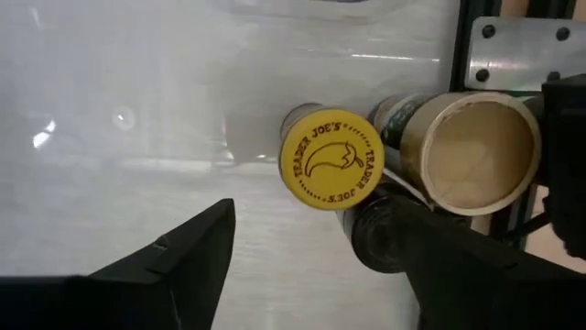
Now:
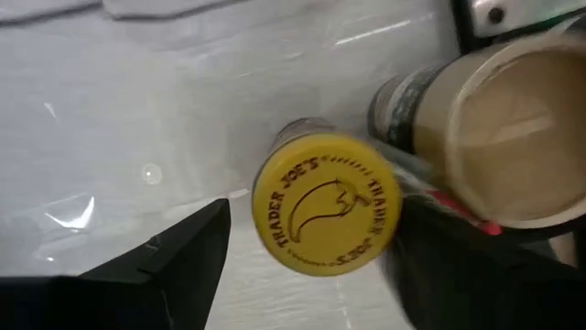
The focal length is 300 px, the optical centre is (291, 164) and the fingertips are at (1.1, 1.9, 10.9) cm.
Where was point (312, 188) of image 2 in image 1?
[331, 142]
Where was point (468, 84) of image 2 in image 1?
[448, 109]
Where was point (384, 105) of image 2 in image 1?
[384, 111]
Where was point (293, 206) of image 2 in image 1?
[314, 151]
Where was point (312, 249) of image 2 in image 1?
[315, 185]
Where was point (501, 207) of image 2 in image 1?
[444, 194]
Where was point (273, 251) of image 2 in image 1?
[288, 179]
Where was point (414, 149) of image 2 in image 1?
[399, 145]
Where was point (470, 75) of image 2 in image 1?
[451, 103]
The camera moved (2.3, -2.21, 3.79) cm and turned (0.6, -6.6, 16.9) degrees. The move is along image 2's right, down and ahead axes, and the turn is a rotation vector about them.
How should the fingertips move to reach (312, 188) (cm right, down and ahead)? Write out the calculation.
Match in image 1: (331, 142)
Lens distortion: small
Corrected for the turn = (331, 142) rotated by (-0.6, 6.6, -16.9) degrees = (358, 129)
Shift in y = 129 − 188 = -59 px
Pixels from centre = 129 − 164 = -35 px
Depth = (focal length × move down − pixels from centre × move ahead) / shift = (300 × (-2.21) − (-35) × 3.79) / (-59) = (-663 − (-132.65)) / (-59) = -530.35 / (-59) = 9.0 cm
Right of the camera = (x − centre x) × depth / focal length = (312 − 291) × 9.0 / 300 = 0.6 cm
Down from the camera = (y − centre y) × depth / focal length = (188 − 164) × 9.0 / 300 = 0.7 cm
From the fingertips = (right, down, depth) − fingertips = (0.6, 0.7, 9.0) − (1.1, 1.9, 10.9) = (-0.5, -1.2, -1.9) cm
Would the fingertips close on that exact spot? maybe
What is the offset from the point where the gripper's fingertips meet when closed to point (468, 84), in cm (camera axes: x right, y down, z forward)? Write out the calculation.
Match in image 1: (448, 109)
Lens distortion: small
Corrected for the turn = (448, 109) rotated by (-0.6, 6.6, -16.9) degrees = (469, 57)
Shift in y = 57 − 84 = -27 px
Pixels from centre = 57 − 164 = -107 px
Depth = (focal length × move down − pixels from centre × move ahead) / shift = (300 × (-2.21) − (-107) × 3.79) / (-27) = (-663 − (-405.53)) / (-27) = -257.47 / (-27) = 9.5 cm
Right of the camera = (x − centre x) × depth / focal length = (468 − 291) × 9.5 / 300 = 5.6 cm
Down from the camera = (y − centre y) × depth / focal length = (84 − 164) × 9.5 / 300 = -2.5 cm
From the fingertips = (right, down, depth) − fingertips = (5.6, -2.5, 9.5) − (1.1, 1.9, 10.9) = (4.5, -4.4, -1.4) cm
Would the fingertips close on that exact spot? no
